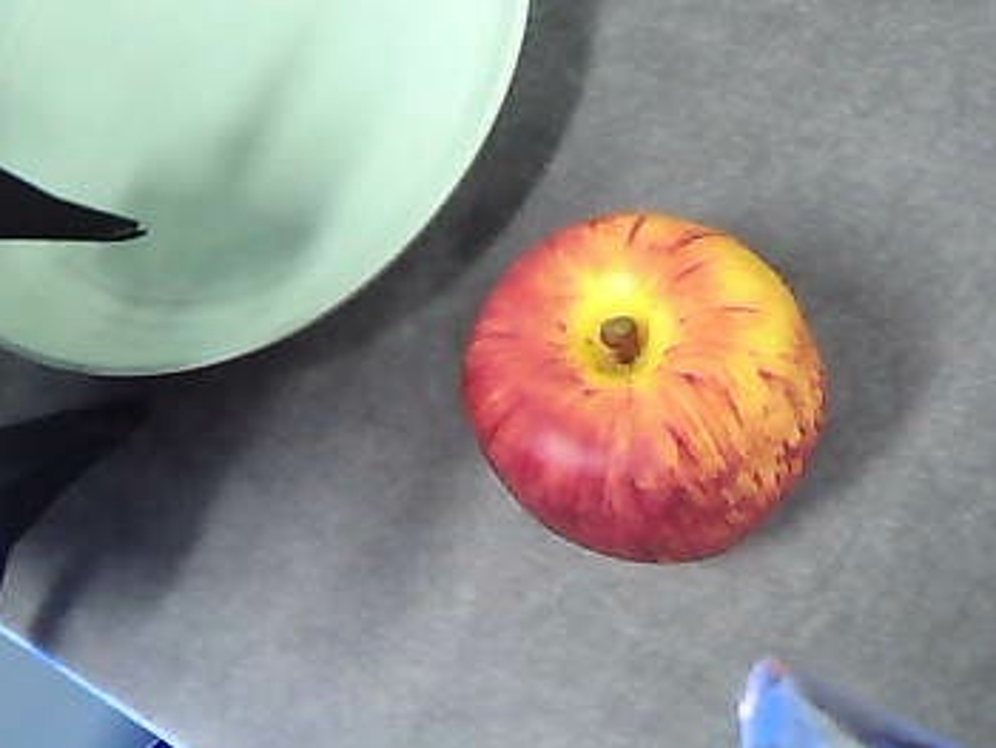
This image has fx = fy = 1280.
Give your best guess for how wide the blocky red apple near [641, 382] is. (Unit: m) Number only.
0.07

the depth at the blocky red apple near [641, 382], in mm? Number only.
249

